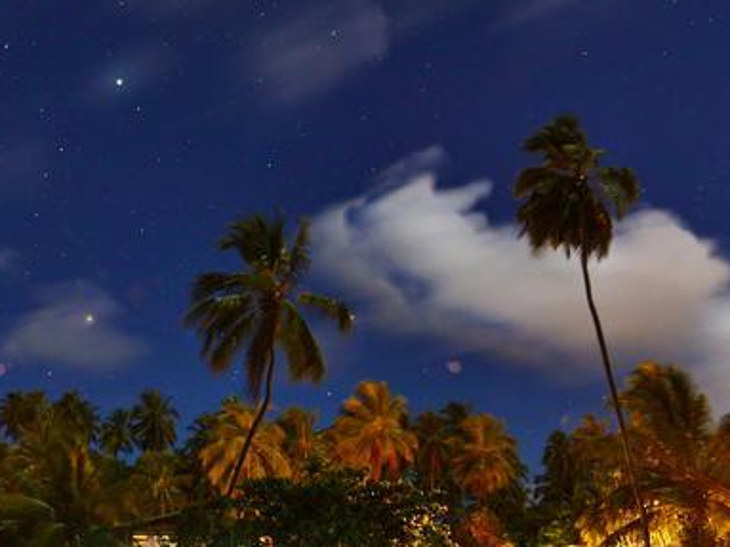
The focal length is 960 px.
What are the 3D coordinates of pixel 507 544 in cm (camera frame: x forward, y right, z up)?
(6041, 786, -1592)

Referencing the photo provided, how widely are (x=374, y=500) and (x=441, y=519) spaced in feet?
11.4

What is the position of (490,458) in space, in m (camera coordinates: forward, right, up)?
(67.17, 7.73, -12.18)

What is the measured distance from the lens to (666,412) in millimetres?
43287

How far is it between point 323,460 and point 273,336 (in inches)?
660

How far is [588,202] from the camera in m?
43.6

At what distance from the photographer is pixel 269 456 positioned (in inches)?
2002

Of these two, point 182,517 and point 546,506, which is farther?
point 546,506

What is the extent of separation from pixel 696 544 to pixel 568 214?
541 inches

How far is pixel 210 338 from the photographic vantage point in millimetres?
38183

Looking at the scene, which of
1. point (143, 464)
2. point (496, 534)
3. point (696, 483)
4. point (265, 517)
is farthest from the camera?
point (496, 534)

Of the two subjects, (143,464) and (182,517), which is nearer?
(182,517)

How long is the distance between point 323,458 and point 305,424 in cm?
1048

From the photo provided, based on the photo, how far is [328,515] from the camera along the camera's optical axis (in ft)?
105

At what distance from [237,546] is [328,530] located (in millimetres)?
3126

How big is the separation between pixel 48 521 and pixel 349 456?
1102 inches

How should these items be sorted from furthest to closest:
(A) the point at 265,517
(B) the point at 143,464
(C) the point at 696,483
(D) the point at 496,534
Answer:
(D) the point at 496,534, (B) the point at 143,464, (C) the point at 696,483, (A) the point at 265,517

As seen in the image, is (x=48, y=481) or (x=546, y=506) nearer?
(x=48, y=481)

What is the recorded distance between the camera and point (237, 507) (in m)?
33.0

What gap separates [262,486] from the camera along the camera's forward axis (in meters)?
33.2

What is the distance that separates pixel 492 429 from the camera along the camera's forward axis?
69.0 m

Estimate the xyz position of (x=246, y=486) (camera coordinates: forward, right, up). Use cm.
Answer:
(3357, -428, -740)

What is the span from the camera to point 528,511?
64.9m
